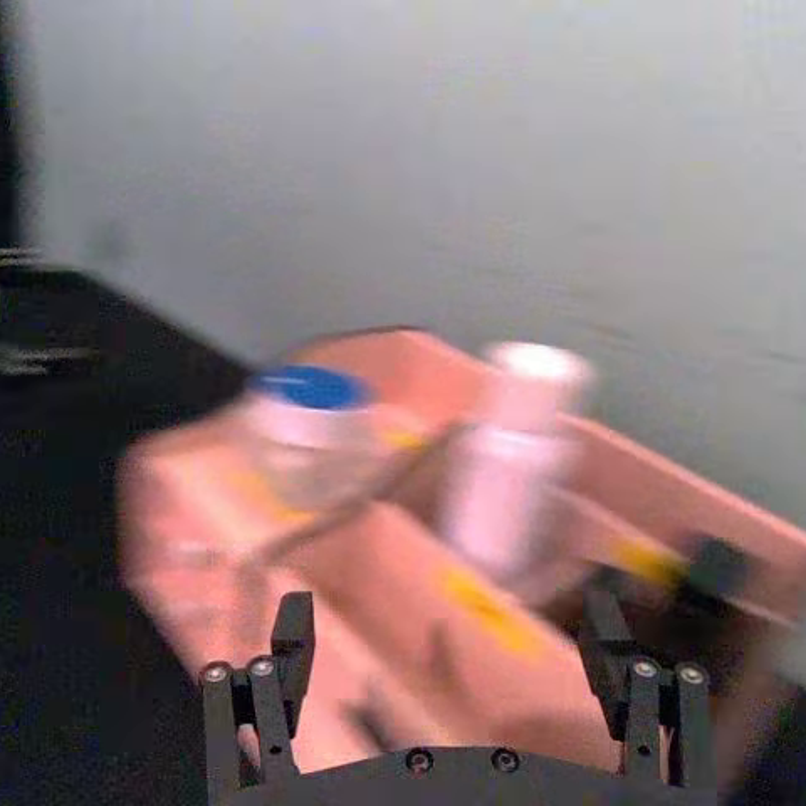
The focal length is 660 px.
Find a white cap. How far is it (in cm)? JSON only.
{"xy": [539, 382], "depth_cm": 25.1}
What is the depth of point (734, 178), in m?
0.355
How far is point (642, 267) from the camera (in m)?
0.400
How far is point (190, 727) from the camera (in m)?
0.303
